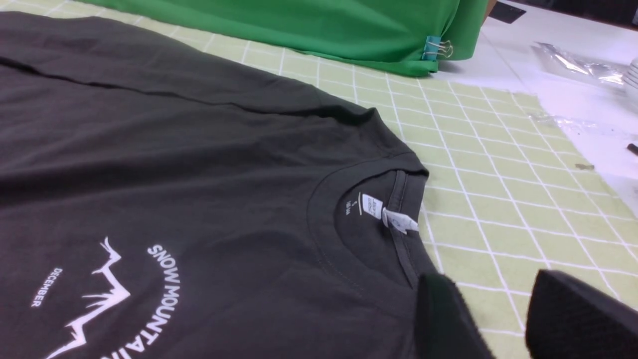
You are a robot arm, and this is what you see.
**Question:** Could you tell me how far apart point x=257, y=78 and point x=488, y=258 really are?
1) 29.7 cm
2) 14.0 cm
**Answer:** 1)

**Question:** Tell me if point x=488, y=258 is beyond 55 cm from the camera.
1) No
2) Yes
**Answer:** 1)

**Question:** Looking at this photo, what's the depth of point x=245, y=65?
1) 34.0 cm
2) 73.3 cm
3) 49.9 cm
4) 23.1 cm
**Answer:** 3)

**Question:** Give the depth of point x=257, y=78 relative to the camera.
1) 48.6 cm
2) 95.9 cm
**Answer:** 1)

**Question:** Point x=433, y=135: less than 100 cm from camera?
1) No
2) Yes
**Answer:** 2)

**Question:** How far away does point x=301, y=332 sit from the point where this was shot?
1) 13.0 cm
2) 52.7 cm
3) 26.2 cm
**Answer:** 3)

